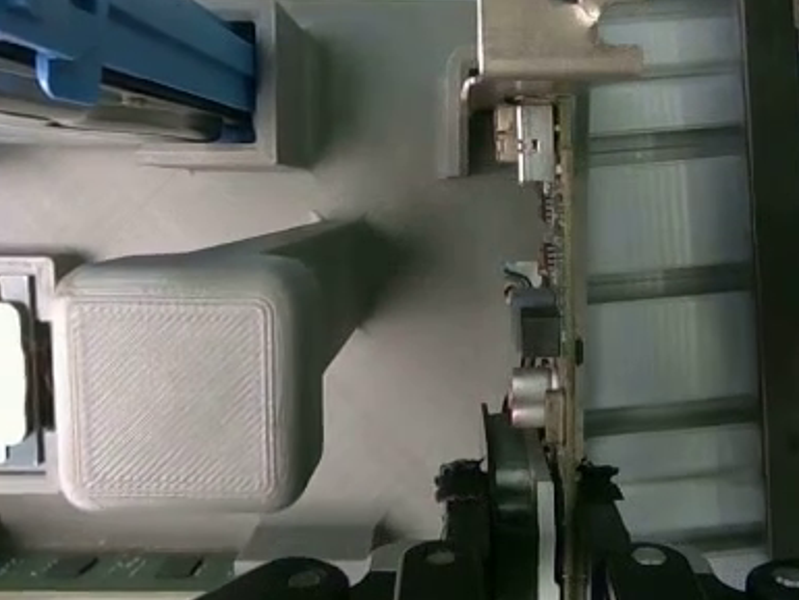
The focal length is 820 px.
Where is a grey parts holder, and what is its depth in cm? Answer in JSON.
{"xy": [189, 356], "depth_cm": 9.1}
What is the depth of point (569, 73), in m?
0.128
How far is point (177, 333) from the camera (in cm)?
9.1
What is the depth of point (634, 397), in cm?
24.1
